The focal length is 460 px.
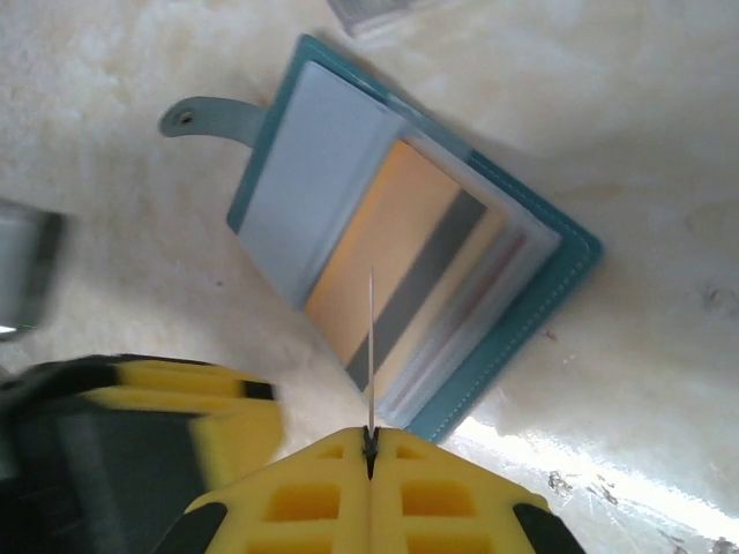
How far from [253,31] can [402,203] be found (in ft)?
0.463

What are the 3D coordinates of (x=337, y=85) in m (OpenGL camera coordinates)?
(-0.013, 0.081, -0.186)

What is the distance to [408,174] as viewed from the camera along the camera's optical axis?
0.535 ft

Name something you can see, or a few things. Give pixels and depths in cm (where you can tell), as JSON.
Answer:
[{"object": "teal-blue card holder", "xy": [544, 296], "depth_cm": 14.3}, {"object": "thin credit card", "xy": [371, 341]}]

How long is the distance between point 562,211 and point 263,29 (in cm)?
17.7

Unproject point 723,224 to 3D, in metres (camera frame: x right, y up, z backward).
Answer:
(0.097, 0.016, -0.123)

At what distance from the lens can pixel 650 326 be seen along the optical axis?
5.32 inches

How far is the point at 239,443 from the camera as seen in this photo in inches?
5.79

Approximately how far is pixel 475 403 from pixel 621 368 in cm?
5.3

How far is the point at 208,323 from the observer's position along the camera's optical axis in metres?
0.271

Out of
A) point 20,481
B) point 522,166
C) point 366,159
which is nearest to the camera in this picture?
point 20,481

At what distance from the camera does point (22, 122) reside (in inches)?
17.34

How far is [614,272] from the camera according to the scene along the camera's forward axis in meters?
0.140

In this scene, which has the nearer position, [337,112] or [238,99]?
[337,112]

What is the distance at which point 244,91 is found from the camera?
23.9cm

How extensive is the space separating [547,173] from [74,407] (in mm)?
165

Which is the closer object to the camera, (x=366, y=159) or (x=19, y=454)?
(x=19, y=454)

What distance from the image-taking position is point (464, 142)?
0.165m
